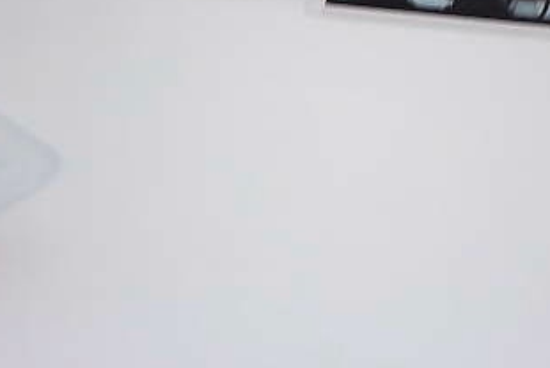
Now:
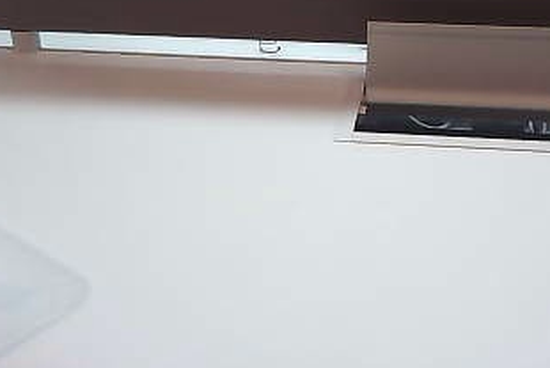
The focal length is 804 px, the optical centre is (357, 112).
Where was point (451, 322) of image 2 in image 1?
[412, 207]
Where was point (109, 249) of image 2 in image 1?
[79, 120]
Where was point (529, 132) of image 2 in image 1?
[501, 11]
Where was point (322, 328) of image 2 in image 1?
[288, 208]
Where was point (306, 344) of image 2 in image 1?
[272, 224]
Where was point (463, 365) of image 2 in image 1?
[421, 249]
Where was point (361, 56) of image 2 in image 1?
out of view
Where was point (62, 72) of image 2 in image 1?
out of view
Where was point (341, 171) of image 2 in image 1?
[312, 46]
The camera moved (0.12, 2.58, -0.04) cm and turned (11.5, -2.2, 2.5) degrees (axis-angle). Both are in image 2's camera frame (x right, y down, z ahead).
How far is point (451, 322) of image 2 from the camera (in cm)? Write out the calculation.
Match in image 1: (412, 207)
Lens distortion: small
With the camera's turn undone = (412, 207) rotated by (-11.5, 2.2, -2.5) degrees = (454, 374)
Shift in y = 374 − 322 = 52 px
Pixels from centre = 374 − 112 = 262 px
Depth = (focal length × move down − pixels from centre × move ahead) / shift = (804 × 2.58 − 262 × (-0.04)) / 52 = (2074.32 − (-10.48)) / 52 = 2084.8 / 52 = 40.1 cm
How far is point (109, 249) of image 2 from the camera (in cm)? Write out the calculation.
Match in image 1: (79, 120)
Lens distortion: small
With the camera's turn undone = (79, 120) rotated by (-11.5, 2.2, -2.5) degrees = (111, 295)
Shift in y = 295 − 249 = 46 px
Pixels from centre = 295 − 112 = 183 px
Depth = (focal length × move down − pixels from centre × move ahead) / shift = (804 × 2.58 − 183 × (-0.04)) / 46 = (2074.32 − (-7.32)) / 46 = 2081.64 / 46 = 45.3 cm
